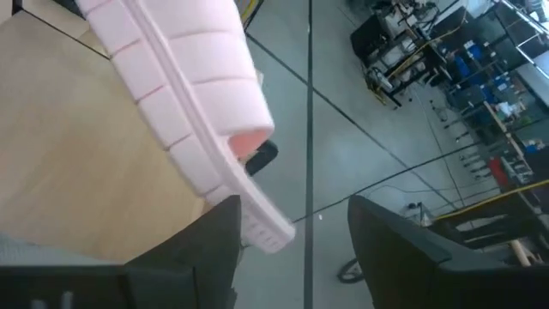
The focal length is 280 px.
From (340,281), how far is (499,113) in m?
4.727

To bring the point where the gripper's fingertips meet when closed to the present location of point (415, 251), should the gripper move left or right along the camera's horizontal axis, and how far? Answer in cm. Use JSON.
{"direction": "right", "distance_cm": 2.4}

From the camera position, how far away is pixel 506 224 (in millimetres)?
2301

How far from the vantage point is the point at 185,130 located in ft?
0.343

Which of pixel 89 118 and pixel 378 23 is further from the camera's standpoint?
pixel 378 23

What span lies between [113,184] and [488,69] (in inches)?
233.57

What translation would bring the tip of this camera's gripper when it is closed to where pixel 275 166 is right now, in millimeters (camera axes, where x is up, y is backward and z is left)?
(-58, -1886, -19)

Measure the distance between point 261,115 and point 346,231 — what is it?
2213 millimetres

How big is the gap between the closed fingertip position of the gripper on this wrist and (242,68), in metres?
0.062

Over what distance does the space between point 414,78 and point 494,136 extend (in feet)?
6.484

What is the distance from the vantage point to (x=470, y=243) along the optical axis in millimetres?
2315

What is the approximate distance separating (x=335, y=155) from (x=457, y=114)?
416.9 centimetres

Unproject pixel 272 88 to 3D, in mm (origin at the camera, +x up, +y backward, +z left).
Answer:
(609, -2505, -7)

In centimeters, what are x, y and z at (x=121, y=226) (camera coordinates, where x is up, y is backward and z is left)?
(-5.2, -20.7, 11.3)

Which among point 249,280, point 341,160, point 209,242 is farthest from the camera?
point 341,160

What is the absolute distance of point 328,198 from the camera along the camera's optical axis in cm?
222.4

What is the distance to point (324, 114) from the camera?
2.924 metres

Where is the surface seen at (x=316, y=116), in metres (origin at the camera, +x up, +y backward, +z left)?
(0.402, -2.789, -0.456)

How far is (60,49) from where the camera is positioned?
243mm

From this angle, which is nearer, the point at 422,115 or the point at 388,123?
the point at 388,123

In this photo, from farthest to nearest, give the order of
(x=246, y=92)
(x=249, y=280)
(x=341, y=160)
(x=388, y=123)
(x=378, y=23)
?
(x=378, y=23), (x=388, y=123), (x=341, y=160), (x=249, y=280), (x=246, y=92)

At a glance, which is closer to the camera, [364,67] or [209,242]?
[209,242]

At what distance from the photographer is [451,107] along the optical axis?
5401 millimetres

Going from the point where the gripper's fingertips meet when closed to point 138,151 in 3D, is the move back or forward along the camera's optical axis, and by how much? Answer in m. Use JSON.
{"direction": "forward", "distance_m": 0.135}

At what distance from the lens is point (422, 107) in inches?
214.58

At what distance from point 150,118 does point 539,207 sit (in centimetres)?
312.7

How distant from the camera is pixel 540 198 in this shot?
2228 mm
